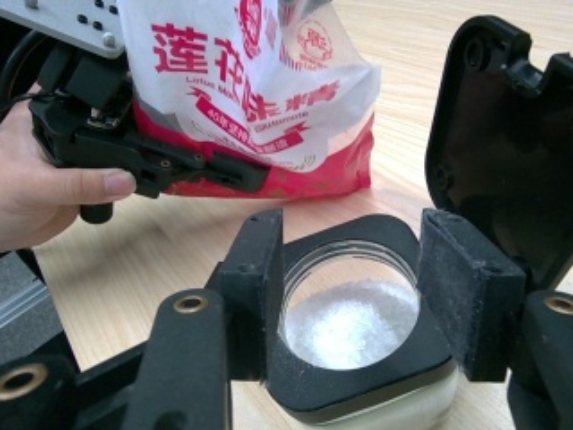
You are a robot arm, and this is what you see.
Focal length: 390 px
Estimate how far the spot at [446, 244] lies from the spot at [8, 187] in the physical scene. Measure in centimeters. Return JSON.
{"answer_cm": 24.7}
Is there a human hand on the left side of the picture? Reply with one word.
Yes
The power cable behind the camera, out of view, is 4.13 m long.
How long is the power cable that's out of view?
The power cable is 4.13 m long.
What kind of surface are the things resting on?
They are resting on a light tabletop with a wood grain look.
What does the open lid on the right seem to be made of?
It seems to be made of shiny black plastic.
